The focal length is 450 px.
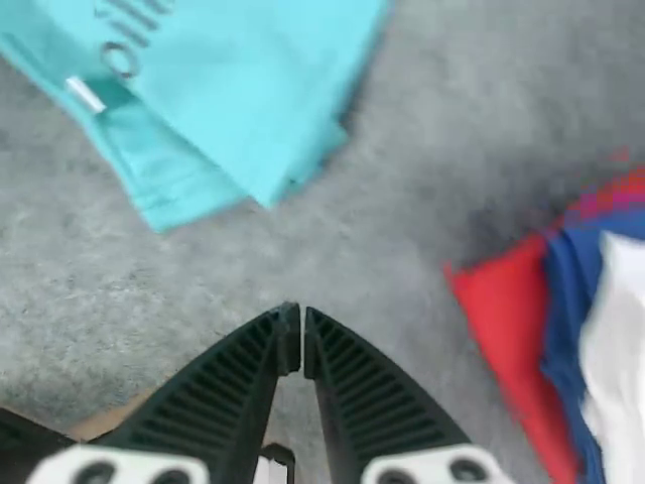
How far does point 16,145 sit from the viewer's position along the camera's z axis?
18.8 cm

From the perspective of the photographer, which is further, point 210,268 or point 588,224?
point 210,268

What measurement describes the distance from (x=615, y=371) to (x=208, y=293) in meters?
0.17

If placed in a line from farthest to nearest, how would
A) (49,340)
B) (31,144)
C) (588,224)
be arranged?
(49,340) → (31,144) → (588,224)

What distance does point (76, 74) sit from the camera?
179 millimetres

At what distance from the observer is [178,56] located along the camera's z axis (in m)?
0.18

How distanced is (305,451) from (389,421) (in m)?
0.17

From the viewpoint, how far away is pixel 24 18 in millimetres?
173

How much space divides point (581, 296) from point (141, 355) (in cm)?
19.3

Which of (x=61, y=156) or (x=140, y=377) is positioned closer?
(x=61, y=156)

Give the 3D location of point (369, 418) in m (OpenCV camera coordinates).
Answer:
(0.007, 0.035, 0.090)

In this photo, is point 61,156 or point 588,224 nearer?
point 588,224

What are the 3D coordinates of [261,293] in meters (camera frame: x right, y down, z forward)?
(-0.033, 0.024, 0.213)

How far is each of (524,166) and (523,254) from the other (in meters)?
0.04

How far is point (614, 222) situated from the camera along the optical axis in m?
0.17

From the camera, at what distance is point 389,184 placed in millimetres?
200

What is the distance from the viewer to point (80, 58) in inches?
7.01

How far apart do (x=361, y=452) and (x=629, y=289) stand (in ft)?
0.36

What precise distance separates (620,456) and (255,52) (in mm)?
201

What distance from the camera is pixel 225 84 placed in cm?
18.3

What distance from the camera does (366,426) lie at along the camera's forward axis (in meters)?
0.09

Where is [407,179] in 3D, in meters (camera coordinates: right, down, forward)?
(0.033, -0.028, 0.200)

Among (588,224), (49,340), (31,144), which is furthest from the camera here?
(49,340)
